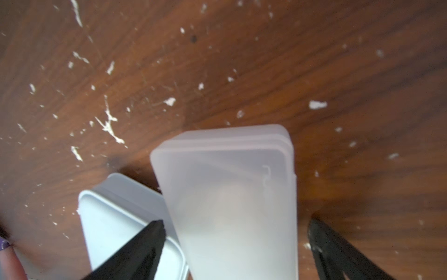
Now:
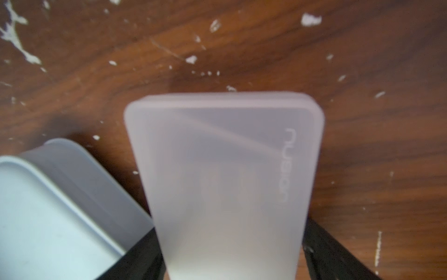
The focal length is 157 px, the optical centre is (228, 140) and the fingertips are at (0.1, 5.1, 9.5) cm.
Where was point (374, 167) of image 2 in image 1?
[399, 215]
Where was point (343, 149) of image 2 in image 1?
[363, 200]
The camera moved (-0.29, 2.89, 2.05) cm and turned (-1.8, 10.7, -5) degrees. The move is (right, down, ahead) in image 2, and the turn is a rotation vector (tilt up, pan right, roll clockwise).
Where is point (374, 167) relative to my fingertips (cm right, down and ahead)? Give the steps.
In image 1: (399, 215)
Lens distortion: small
With the camera's turn undone = (399, 215) rotated by (1.8, -10.7, 5) degrees = (338, 209)
Disparity in y = 209 − 167 = 42 px
Pixels from centre = 209 − 140 = 69 px
Depth = (focal length × move down − pixels from centre × move ahead) ÷ disparity = (157 × 2.89 − 69 × 2.05) ÷ 42 = (453.73 − 141.45) ÷ 42 = 312.28 ÷ 42 = 7.4 cm
Right of the camera = (x − centre x) × depth ÷ focal length = (374 − 228) × 7.4 ÷ 157 = 6.9 cm
Down from the camera = (y − centre y) × depth ÷ focal length = (167 − 140) × 7.4 ÷ 157 = 1.3 cm
From the fingertips = (right, down, depth) − fingertips = (6.9, 1.3, 7.4) − (0.1, 5.1, 9.5) = (6.8, -3.8, -2.1) cm
If I closed now, would that point be between the fingertips? no
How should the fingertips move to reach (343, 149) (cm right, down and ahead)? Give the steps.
In image 1: (363, 200)
Lens distortion: small
With the camera's turn undone = (363, 200) rotated by (1.8, -10.7, 5) degrees = (313, 196)
Disparity in y = 196 − 149 = 47 px
Pixels from centre = 196 − 140 = 56 px
Depth = (focal length × move down − pixels from centre × move ahead) ÷ disparity = (157 × 2.89 − 56 × 2.05) ÷ 47 = (453.73 − 114.8) ÷ 47 = 338.93 ÷ 47 = 7.2 cm
Right of the camera = (x − centre x) × depth ÷ focal length = (343 − 228) × 7.2 ÷ 157 = 5.3 cm
Down from the camera = (y − centre y) × depth ÷ focal length = (149 − 140) × 7.2 ÷ 157 = 0.4 cm
From the fingertips = (right, down, depth) − fingertips = (5.3, 0.4, 7.2) − (0.1, 5.1, 9.5) = (5.2, -4.7, -2.3) cm
If I closed now, would that point be between the fingertips? no
